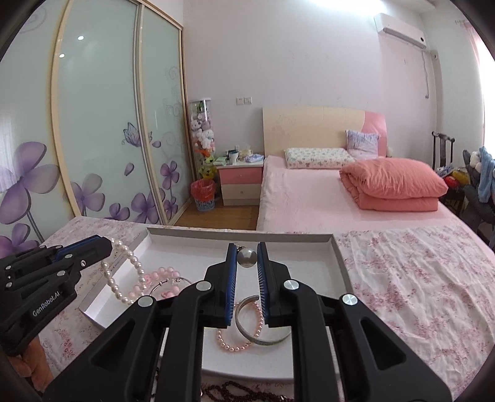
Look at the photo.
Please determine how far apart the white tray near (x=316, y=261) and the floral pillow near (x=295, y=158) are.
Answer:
Roughly 1.489 meters
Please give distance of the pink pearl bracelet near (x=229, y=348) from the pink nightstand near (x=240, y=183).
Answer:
Roughly 1.802 meters
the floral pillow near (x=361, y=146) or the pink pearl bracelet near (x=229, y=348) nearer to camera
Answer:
The pink pearl bracelet
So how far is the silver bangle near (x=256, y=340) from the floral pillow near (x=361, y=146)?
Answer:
Roughly 2.091 meters
